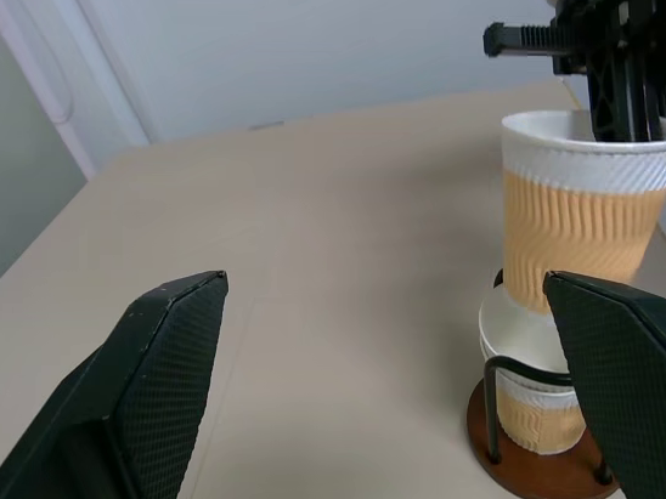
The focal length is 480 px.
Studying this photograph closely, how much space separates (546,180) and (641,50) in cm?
6.3

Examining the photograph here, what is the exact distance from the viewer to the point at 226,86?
2.799 feet

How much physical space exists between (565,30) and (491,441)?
0.223 m

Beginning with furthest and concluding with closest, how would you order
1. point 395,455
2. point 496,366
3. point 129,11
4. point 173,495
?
point 129,11
point 395,455
point 496,366
point 173,495

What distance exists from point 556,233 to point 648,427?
0.469 ft

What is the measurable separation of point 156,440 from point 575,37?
0.726 feet

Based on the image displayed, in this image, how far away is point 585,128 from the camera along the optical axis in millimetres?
224

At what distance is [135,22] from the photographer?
2.632ft

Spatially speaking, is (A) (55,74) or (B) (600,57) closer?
(B) (600,57)

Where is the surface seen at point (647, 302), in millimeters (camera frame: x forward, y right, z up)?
(75, 49, -8)

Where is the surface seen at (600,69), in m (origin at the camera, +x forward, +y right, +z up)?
(0.202, 0.114, 0.077)

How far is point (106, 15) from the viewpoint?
0.799 meters

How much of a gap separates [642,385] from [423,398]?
285 mm

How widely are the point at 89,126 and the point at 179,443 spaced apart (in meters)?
0.994

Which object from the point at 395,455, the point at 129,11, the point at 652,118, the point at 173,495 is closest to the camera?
the point at 173,495

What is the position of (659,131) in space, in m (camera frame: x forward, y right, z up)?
(0.192, 0.132, 0.048)

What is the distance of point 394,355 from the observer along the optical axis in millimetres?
373

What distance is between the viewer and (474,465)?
30.1 cm

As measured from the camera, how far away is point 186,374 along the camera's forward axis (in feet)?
0.258

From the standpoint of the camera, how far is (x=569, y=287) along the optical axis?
94 millimetres

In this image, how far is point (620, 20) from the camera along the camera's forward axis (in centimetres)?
18.2

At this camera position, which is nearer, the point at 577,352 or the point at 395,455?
the point at 577,352

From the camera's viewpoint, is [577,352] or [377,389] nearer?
[577,352]
